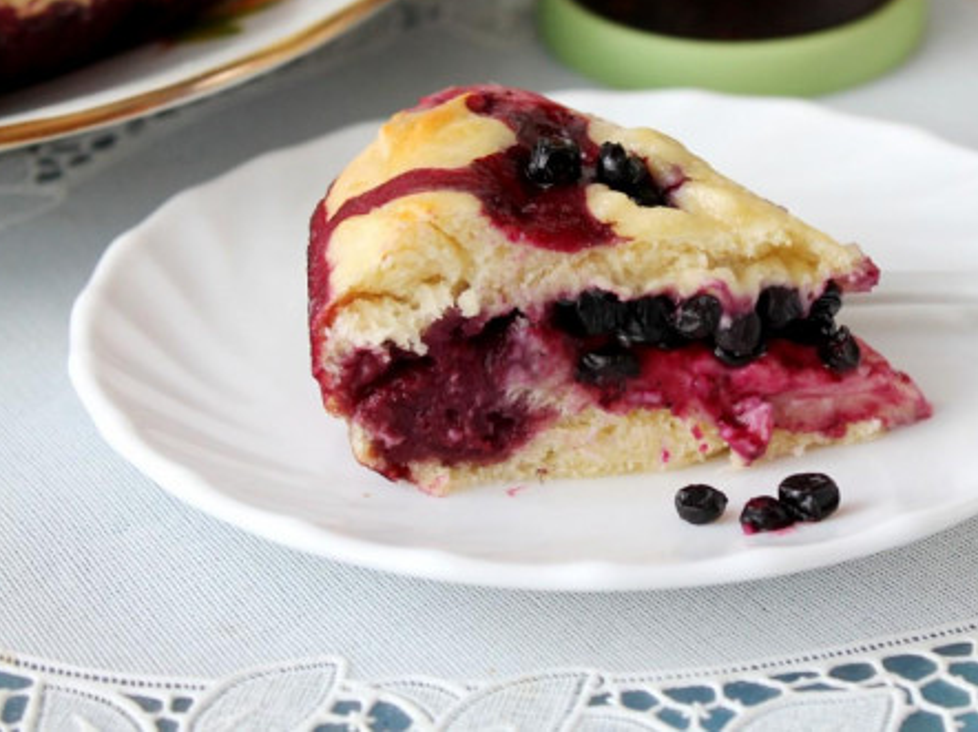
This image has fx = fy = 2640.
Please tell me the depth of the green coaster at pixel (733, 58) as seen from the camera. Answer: about 60.3 centimeters
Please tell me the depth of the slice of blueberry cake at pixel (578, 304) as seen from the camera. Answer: about 46.6 centimeters
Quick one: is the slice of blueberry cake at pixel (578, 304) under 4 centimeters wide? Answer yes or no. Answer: no
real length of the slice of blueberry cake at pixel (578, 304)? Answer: about 11.1 centimeters
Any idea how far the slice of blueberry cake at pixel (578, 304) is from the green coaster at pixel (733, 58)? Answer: about 15.0 centimeters
